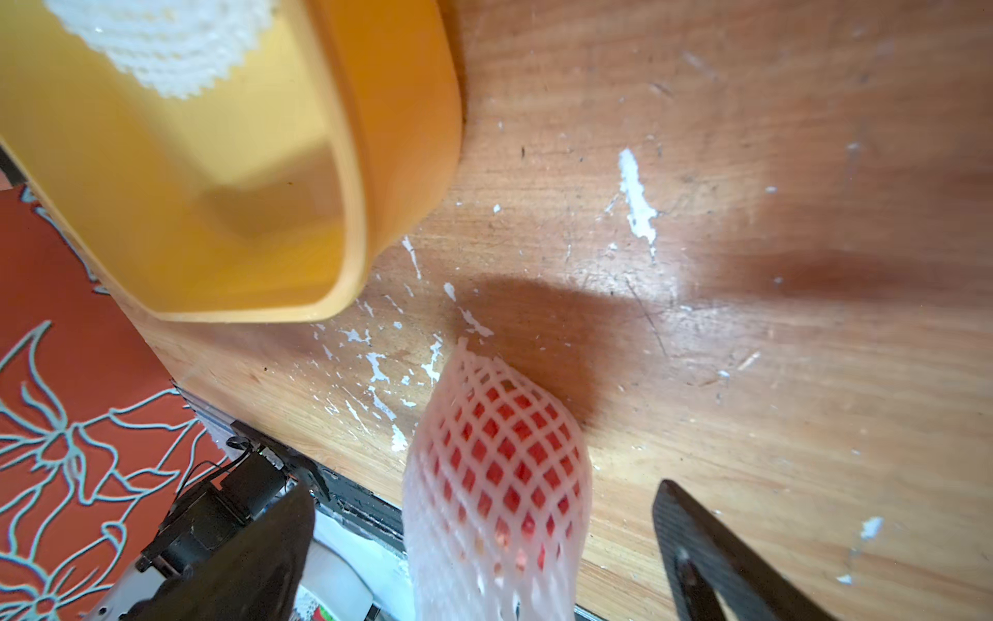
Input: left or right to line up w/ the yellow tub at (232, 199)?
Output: Left
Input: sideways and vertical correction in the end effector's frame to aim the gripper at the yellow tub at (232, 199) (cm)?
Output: Left: 16.1 cm and up: 4.4 cm
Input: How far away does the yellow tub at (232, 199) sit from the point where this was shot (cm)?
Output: Roughly 21.9 cm
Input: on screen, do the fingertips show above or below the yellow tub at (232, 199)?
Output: Below
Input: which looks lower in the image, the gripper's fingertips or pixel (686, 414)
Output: The gripper's fingertips
